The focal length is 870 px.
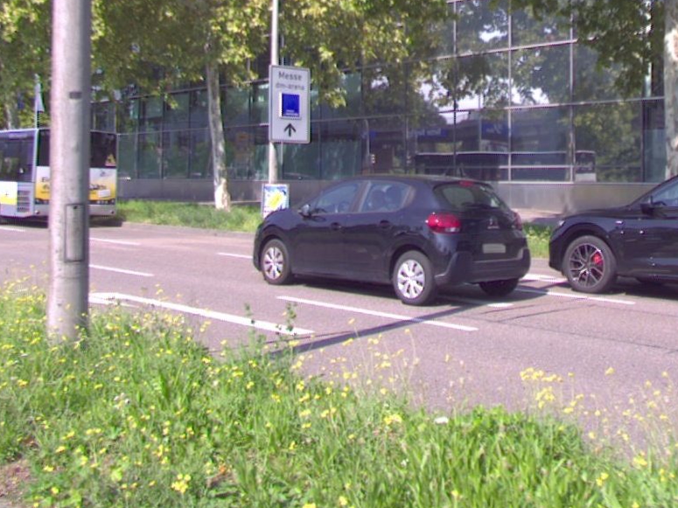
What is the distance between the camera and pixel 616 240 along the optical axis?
10678 millimetres

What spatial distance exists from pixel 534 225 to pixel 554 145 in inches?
2239

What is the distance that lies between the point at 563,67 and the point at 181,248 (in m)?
23.7

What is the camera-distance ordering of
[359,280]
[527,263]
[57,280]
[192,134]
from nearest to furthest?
[527,263], [359,280], [57,280], [192,134]

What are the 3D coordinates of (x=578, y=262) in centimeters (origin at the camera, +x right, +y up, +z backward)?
(255, -10, -914)

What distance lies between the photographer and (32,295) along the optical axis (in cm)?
1075

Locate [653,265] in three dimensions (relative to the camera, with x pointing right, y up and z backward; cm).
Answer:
(383, -15, -1037)

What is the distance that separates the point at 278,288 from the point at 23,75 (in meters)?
25.4

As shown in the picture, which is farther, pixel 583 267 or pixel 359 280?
pixel 359 280

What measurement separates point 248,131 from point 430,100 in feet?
59.2

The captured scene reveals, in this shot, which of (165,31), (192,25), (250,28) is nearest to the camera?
(250,28)

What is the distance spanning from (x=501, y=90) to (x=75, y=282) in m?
32.5

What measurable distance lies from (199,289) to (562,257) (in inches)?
186

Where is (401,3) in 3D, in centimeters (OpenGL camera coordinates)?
(129, 494, -1731)

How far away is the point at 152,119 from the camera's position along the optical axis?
6156 centimetres

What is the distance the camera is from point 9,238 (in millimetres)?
22715

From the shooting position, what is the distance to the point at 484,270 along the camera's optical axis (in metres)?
8.97

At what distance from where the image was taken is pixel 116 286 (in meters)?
11.7

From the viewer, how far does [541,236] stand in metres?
8.86

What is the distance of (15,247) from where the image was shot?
19.5m

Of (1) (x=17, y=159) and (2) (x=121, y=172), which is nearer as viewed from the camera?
(2) (x=121, y=172)

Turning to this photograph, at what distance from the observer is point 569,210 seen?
920cm

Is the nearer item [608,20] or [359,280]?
[359,280]
